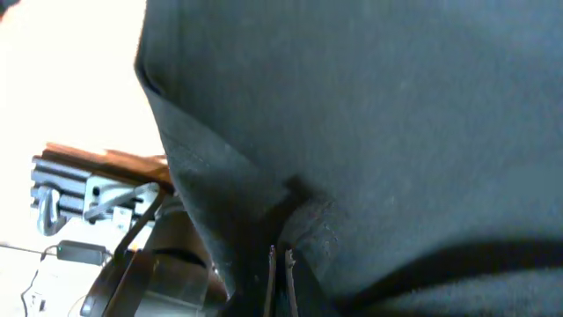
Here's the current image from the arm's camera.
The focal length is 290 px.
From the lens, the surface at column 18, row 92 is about 25.0 cm away.
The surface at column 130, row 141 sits 27.5 cm from the camera.
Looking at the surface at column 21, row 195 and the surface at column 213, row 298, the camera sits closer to the surface at column 213, row 298.
